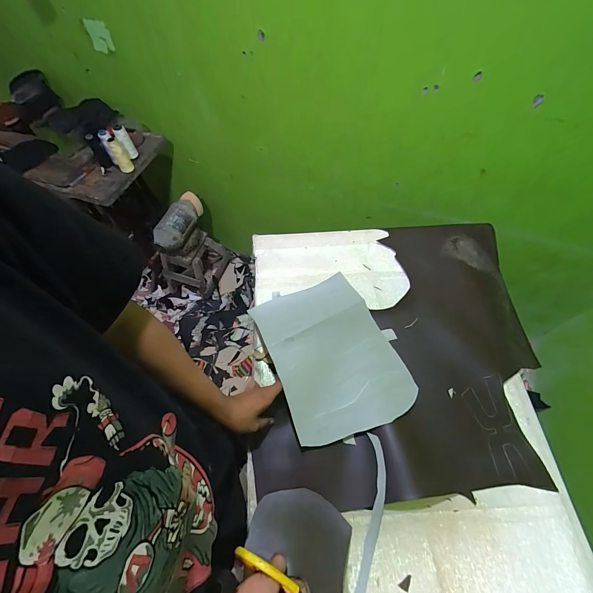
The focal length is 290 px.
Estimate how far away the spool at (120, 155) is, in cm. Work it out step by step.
Edges: (111, 137), (130, 173)
Real span ≈ 14.2 cm
Apparent span = √((130 − 111)² + (173 − 137)²) = 41 px
Depth = focal length × real span / apparent span = 290 × 14.2 / 41 = 100.4 cm
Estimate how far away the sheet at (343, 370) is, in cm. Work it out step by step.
Edges: (312, 287), (367, 431)
Real span ≈ 34.8 cm
Apparent span = √((367 − 312)² + (431 − 287)²) = 154 px
Depth = focal length × real span / apparent span = 290 × 34.8 / 154 = 65.5 cm
